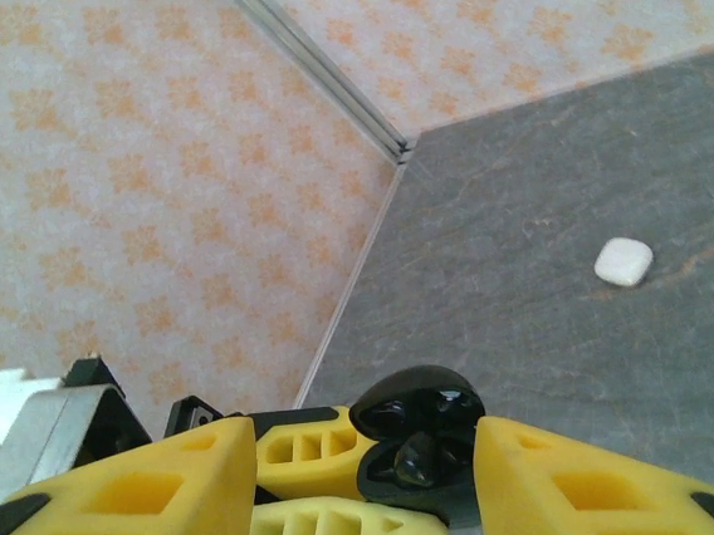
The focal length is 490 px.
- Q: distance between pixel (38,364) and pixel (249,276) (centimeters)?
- Somewhere around 28.9 cm.
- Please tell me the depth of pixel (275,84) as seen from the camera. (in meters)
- That's 0.780 m.
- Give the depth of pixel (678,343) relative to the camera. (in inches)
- It's roughly 15.9 in from the lens.
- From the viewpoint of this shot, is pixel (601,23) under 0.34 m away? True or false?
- False
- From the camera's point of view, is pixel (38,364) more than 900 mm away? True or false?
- False
